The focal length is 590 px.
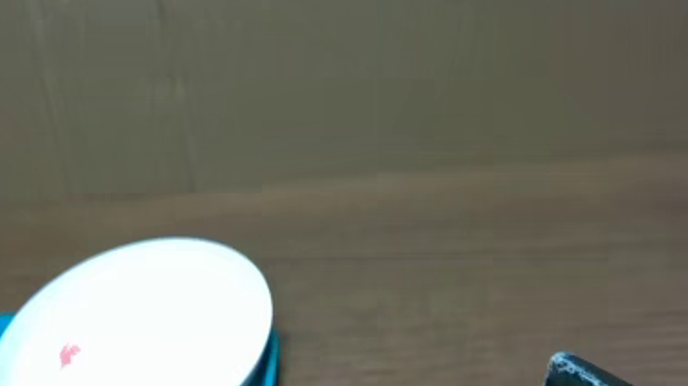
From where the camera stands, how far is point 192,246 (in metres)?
0.440

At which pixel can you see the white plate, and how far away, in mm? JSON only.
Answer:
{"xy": [136, 338], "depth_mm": 400}

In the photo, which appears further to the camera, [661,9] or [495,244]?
[661,9]

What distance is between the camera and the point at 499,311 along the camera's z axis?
1.373 feet

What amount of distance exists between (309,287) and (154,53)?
304 mm

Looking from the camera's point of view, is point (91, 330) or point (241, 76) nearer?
point (91, 330)

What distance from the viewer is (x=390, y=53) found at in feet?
1.936

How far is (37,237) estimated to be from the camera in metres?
0.570

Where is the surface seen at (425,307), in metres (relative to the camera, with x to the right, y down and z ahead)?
(0.055, 0.080, 0.427)

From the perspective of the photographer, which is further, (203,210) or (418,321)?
(203,210)

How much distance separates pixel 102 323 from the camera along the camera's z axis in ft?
1.334

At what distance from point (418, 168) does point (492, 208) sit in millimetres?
111

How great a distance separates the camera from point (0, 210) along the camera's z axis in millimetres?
639

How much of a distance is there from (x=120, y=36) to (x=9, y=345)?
1.109ft

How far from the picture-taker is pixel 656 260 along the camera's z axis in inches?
18.16

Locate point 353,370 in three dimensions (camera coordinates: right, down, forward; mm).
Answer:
(4, 110, 373)

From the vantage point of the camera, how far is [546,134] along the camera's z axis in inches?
24.78

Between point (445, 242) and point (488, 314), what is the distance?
0.318 ft
